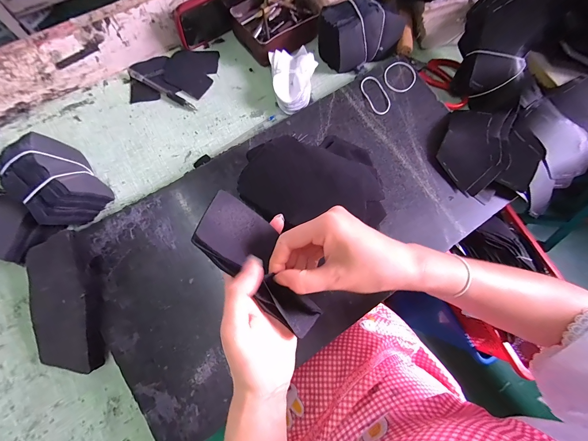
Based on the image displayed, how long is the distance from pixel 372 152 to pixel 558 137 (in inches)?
12.31

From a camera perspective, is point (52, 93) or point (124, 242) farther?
point (52, 93)

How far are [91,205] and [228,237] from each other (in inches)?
9.27

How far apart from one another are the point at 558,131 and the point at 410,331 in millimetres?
412

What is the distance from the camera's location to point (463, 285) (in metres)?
0.232

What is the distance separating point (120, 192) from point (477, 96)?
60.0cm

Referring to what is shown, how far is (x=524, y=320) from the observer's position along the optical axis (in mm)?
256

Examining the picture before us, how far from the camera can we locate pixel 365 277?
0.220 meters

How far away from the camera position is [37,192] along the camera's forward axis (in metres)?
0.312

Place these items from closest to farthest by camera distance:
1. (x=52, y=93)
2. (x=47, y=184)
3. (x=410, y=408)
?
1. (x=410, y=408)
2. (x=47, y=184)
3. (x=52, y=93)

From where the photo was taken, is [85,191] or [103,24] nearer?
[85,191]

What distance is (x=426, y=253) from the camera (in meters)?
0.241

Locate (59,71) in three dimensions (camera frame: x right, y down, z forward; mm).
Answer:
(-352, -223, 397)

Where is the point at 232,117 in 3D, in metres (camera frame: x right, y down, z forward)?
(-0.101, -0.170, 0.436)

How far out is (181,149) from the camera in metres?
0.414

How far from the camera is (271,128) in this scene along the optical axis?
406 mm

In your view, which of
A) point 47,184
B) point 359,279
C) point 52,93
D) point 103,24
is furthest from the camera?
point 52,93

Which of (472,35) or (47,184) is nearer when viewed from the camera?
(47,184)

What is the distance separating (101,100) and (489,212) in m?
0.631

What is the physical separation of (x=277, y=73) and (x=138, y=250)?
1.106ft

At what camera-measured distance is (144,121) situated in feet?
1.386

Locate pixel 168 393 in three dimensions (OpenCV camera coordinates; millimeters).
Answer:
(-146, 202, 309)

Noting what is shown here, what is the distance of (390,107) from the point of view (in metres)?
0.431
